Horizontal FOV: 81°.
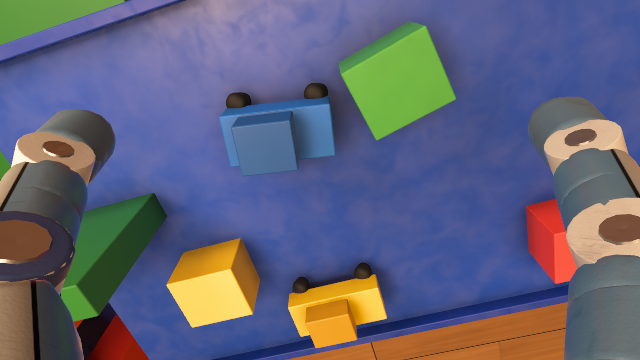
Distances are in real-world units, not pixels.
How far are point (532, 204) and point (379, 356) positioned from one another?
108.0 centimetres

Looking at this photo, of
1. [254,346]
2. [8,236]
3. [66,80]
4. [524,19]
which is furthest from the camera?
[254,346]

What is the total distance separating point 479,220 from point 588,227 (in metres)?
0.487

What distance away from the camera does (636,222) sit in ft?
0.213

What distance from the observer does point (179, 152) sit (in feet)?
1.569

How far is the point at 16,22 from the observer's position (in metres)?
0.550

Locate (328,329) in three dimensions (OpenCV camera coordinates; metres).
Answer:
(0.011, 0.200, 0.504)

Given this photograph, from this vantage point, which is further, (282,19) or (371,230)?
(371,230)

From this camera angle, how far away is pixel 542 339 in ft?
4.443

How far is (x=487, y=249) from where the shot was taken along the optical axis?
0.544 metres

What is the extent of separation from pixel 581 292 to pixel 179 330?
0.657 meters

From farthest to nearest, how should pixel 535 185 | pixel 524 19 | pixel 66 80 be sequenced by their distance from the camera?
pixel 535 185
pixel 66 80
pixel 524 19

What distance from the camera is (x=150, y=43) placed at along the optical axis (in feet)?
1.381

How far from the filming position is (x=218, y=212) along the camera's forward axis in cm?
51.7

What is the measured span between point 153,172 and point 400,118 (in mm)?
321

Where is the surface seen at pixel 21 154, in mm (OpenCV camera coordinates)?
(-67, -6, 85)

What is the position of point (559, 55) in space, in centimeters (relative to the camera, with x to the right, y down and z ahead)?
(27.1, -14.1, 42.7)

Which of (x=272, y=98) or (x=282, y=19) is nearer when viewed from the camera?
(x=282, y=19)

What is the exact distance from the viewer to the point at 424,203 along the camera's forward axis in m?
0.511

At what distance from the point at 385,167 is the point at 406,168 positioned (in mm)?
27

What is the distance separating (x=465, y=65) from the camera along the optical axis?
43.1 centimetres

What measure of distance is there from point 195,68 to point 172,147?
10.6cm

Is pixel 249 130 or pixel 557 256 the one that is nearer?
pixel 249 130
